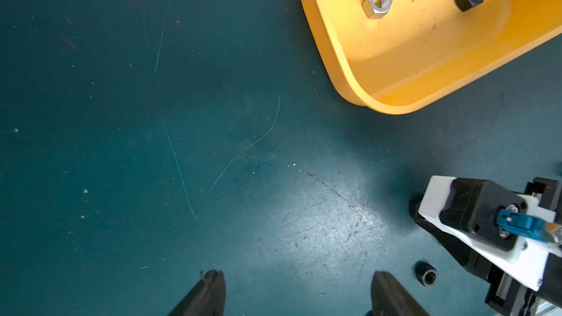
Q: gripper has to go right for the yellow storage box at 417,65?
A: yes
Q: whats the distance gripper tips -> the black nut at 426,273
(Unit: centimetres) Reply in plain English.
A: The black nut at 426,273 sits 24.2 centimetres from the gripper's fingertips.
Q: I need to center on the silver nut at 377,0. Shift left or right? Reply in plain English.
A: Relative to the gripper, the silver nut at 377,0 is on the right.
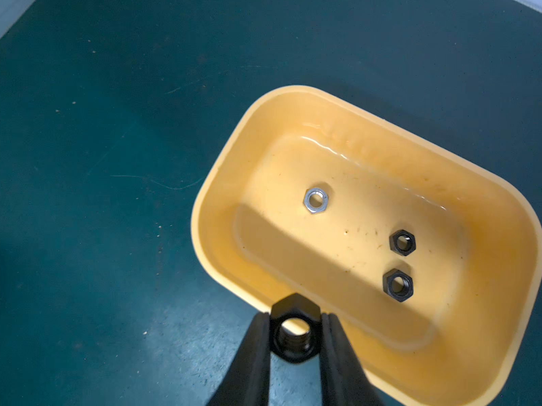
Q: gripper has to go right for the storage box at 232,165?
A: no
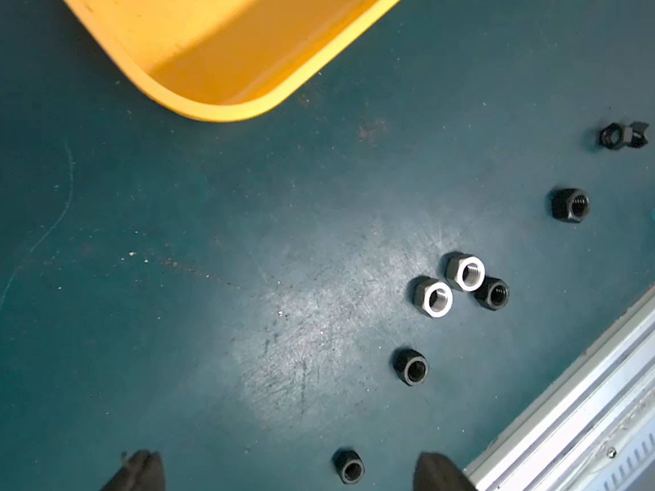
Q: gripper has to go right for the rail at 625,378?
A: yes
